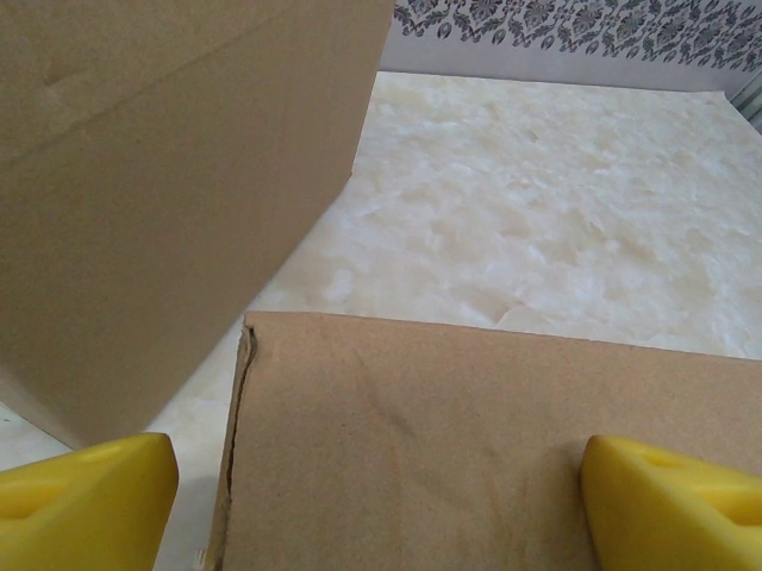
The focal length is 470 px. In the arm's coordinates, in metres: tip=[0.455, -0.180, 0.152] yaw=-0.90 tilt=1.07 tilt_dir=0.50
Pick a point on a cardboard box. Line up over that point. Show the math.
Cardboard box: at (393, 445)
Going straight down, the gripper lands at: (377, 460)
Gap right in the picture: about 0.002 m
Gap up in the picture: about 0.002 m
Picture right, in the arm's axes = (cos(yaw), sin(yaw)) = (cos(-0.90), sin(-0.90)) = (0.622, -0.783)
Picture up, in the arm's axes = (-sin(yaw), cos(yaw)) = (0.783, 0.622)
Move = gap right * picture right + gap up * picture up = 0.002 * (0.622, -0.783) + 0.002 * (0.783, 0.622) = (0.003, 0.000) m
Target = tip + move = (0.455, -0.180) + (0.003, 0.000) = (0.458, -0.180) m
Distance to move = sqrt(0.003^2 + 0.000^2) = 0.003 m
Lined up before the move (within 0.02 m)? 0.003 < 0.02, so yes
